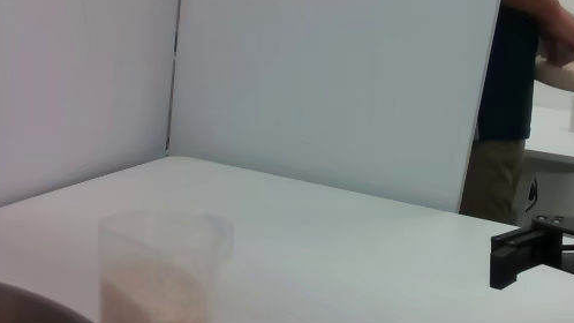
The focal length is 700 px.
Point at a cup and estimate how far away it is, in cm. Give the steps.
Pixel: (161, 291)
Edge pixels: (99, 291), (214, 291)
Size in pixels = 214 - 99 = 115 px
Real size ~ 6.0 cm
Depth = focal length * real size / size in pixels = 700 * 6.0 / 115 = 36.5 cm
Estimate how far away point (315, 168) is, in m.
0.861
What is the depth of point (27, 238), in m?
0.558
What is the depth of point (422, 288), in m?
0.568
